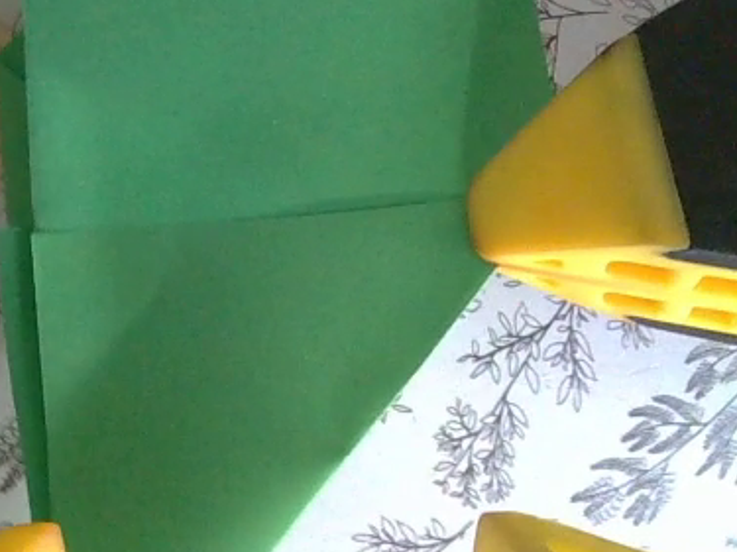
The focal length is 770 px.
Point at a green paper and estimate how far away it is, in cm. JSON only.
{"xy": [282, 54], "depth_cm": 14.1}
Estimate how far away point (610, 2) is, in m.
0.22
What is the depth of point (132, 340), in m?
0.13
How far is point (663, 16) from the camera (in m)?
0.11
